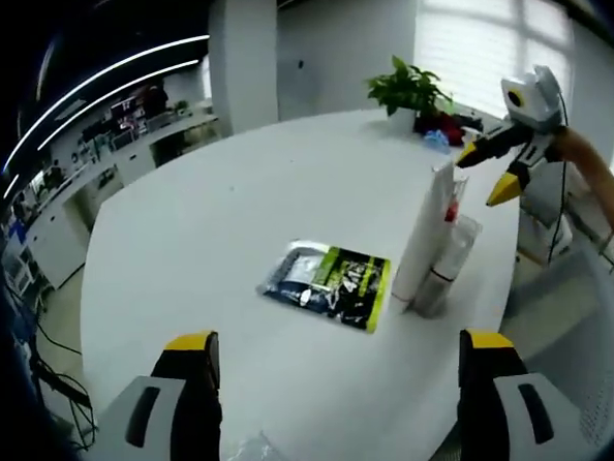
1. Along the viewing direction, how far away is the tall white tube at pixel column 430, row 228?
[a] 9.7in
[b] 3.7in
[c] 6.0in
[c] 6.0in
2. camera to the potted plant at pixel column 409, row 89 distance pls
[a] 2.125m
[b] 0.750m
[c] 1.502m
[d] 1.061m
[b] 0.750m
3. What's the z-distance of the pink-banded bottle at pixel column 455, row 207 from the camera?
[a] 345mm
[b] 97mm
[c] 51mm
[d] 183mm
[d] 183mm
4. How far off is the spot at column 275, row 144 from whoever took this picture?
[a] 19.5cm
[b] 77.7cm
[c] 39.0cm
[b] 77.7cm
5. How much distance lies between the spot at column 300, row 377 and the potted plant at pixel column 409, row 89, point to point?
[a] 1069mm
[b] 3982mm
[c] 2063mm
[a] 1069mm
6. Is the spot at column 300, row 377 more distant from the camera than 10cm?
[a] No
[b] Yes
[b] Yes
